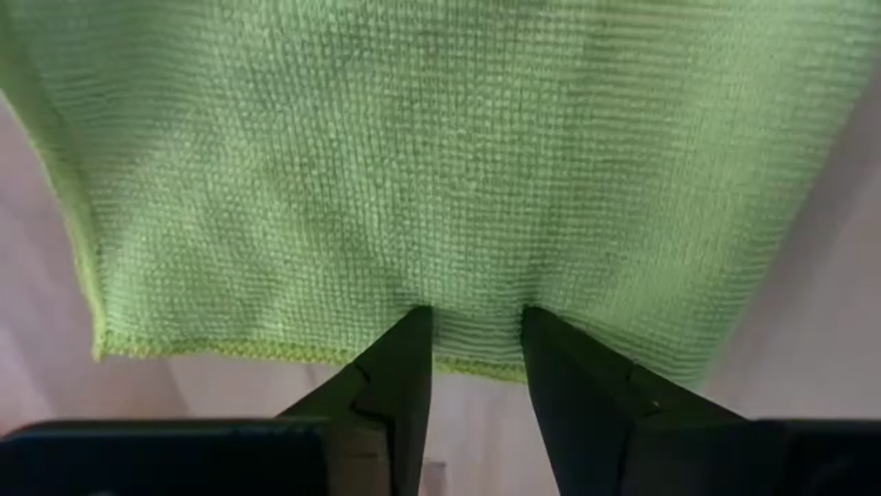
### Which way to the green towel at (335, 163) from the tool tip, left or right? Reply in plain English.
Measured against the claw, the green towel at (335, 163) lies left.

